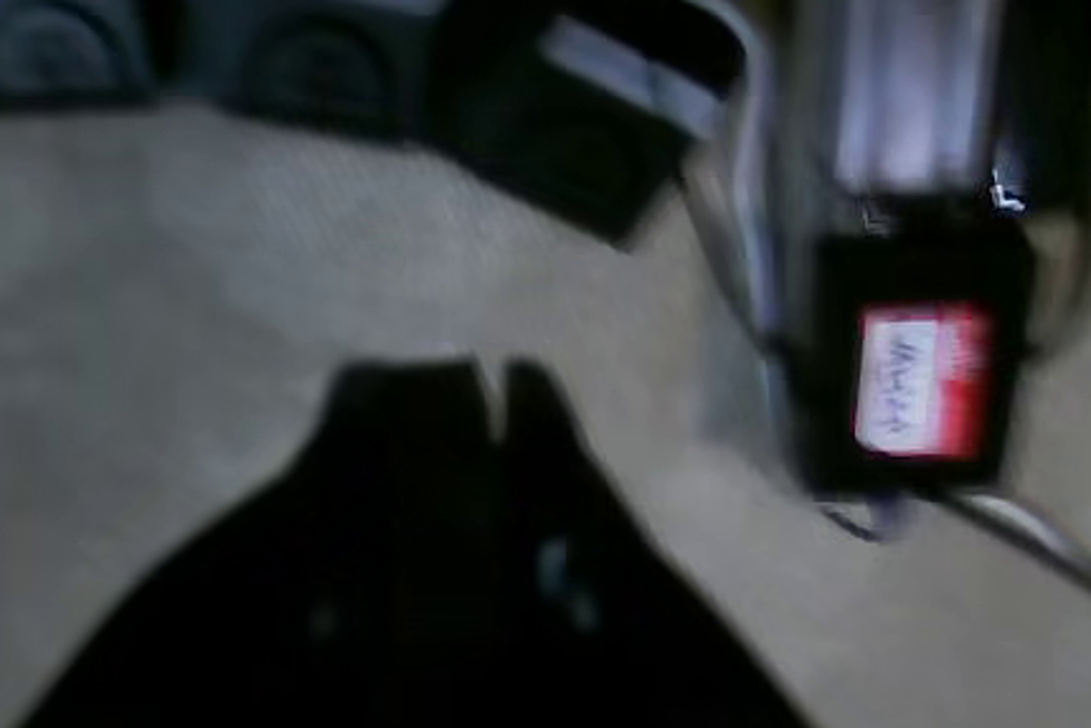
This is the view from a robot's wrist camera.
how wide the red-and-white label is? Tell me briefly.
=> I'd put it at 0.062 m.
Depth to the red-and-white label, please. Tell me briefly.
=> Close to 0.656 m.
